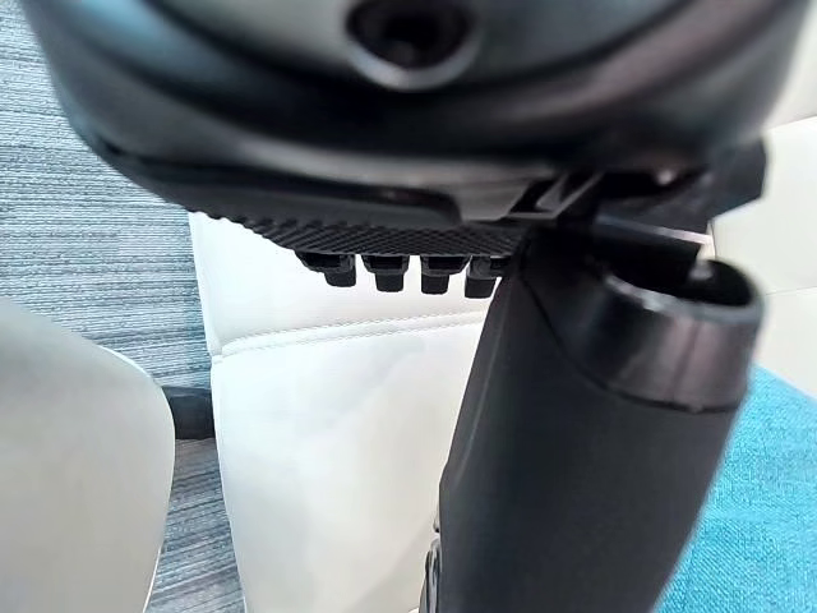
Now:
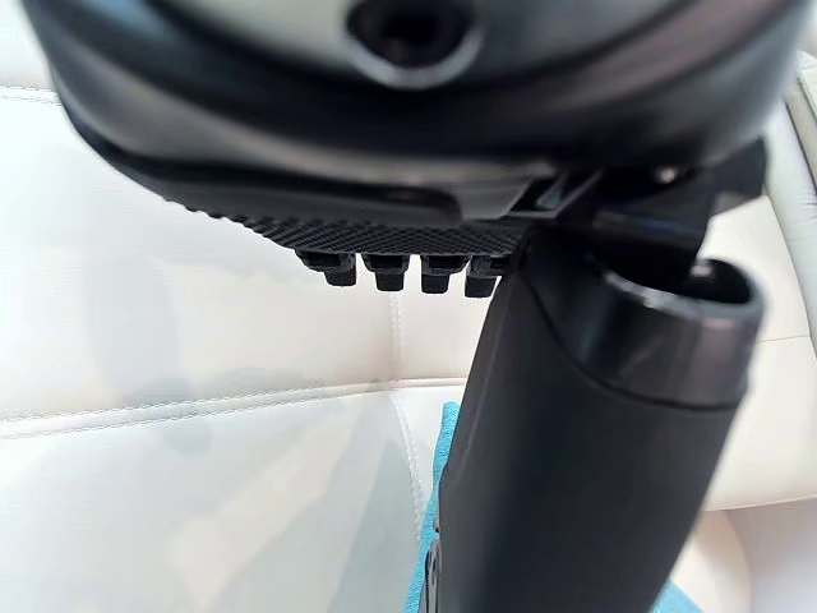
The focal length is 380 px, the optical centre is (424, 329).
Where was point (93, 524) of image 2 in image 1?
[329, 410]
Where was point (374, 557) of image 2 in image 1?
hidden
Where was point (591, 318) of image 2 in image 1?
on the gripper
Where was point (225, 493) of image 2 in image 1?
[419, 397]
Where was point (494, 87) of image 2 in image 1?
on the gripper
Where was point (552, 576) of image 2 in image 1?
on the gripper
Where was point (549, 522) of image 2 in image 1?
on the gripper
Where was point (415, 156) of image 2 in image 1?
on the gripper
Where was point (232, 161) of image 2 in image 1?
on the gripper
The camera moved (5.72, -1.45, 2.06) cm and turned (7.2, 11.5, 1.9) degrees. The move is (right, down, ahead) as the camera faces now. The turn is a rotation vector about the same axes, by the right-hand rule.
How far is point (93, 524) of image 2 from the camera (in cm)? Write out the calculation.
Same point in image 1: (329, 410)
Lens distortion: small
With the camera's turn undone = (329, 410) rotated by (-7.2, -11.5, -1.9) degrees = (241, 475)
Disparity in x = 241 - 93 = 148 px
Pixels from centre = 241 - 424 = -183 px
Depth = (focal length * move right - pixels from centre * move ahead) / disparity = (380 * 5.72 - (-183) * 2.06) / 148 = (2173.6 - (-376.98)) / 148 = 2550.58 / 148 = 17.2 cm
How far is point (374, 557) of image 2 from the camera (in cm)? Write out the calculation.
Same point in image 1: hidden, so can't triangulate
Depth ~ 24.7 cm
